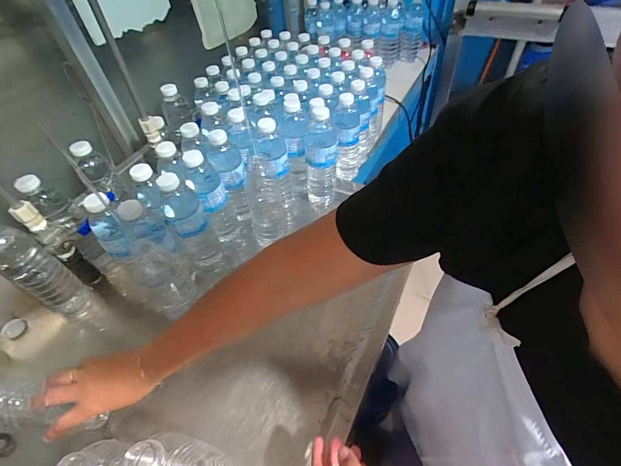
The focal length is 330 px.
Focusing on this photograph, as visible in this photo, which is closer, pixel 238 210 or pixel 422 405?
pixel 422 405

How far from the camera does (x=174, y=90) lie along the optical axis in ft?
2.233

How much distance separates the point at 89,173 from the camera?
1.948ft

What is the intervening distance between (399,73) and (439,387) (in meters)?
1.179

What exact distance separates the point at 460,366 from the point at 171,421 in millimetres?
419

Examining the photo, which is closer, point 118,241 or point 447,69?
point 118,241

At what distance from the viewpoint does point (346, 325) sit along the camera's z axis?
538mm

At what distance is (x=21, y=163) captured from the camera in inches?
25.22

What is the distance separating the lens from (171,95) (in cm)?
68.3

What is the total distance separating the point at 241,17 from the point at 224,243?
0.783m

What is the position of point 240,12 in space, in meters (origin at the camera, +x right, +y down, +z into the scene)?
(-0.215, -0.679, 1.011)

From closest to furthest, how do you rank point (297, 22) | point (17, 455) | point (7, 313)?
point (17, 455) → point (7, 313) → point (297, 22)

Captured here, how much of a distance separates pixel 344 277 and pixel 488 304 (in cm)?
14.0

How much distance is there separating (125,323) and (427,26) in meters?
1.286

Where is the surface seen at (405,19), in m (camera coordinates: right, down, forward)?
(0.319, -0.715, 1.098)

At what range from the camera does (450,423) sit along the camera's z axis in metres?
0.307

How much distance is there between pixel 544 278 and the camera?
200 millimetres

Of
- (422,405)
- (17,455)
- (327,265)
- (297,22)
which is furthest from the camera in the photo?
(297,22)

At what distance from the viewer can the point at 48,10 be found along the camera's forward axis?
545 millimetres

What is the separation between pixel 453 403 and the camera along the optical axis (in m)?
0.294

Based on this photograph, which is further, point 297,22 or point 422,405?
point 297,22

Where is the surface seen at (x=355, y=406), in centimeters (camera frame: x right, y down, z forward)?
(6.2, 24.0, 45.5)

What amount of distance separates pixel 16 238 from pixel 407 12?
3.987 ft
